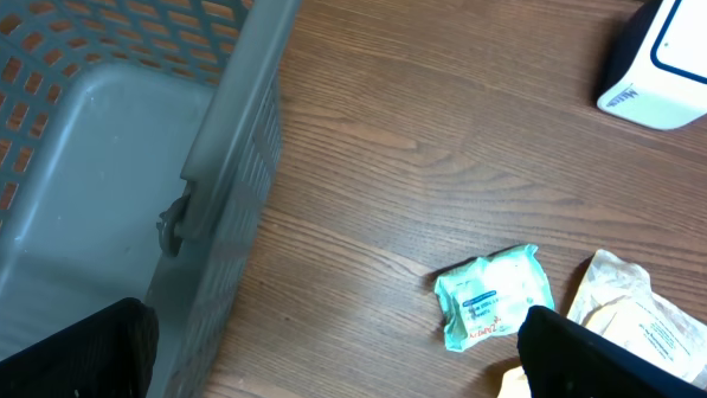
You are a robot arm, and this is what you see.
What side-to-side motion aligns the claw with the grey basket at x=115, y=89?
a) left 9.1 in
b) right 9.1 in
a)
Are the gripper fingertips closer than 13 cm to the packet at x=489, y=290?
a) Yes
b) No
b)
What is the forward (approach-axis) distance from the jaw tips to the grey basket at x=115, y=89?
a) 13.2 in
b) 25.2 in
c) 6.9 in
a)
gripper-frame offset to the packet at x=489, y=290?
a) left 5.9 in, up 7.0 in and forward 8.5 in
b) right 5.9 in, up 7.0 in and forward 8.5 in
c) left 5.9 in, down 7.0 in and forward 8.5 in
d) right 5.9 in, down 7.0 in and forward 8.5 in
d)
